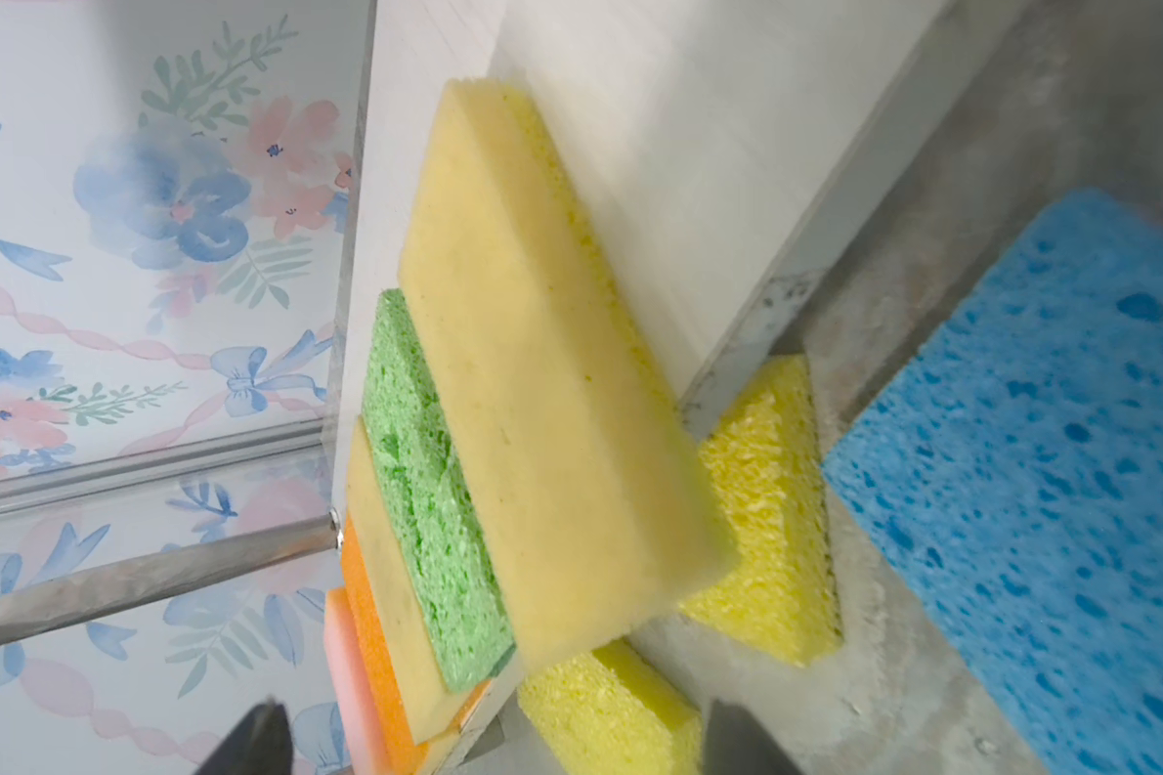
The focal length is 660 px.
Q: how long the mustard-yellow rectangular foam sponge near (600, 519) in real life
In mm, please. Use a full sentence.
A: At its longest, the mustard-yellow rectangular foam sponge near (600, 519) measures roughly 125 millimetres.
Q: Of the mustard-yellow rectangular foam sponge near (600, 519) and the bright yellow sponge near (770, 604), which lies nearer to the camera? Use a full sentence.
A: Looking at the mustard-yellow rectangular foam sponge near (600, 519) and the bright yellow sponge near (770, 604), what sits nearer the lens is the mustard-yellow rectangular foam sponge.
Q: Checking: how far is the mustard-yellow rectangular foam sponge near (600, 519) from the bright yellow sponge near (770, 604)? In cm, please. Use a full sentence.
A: The 3D distance between the mustard-yellow rectangular foam sponge near (600, 519) and the bright yellow sponge near (770, 604) comes to 8.3 centimetres.
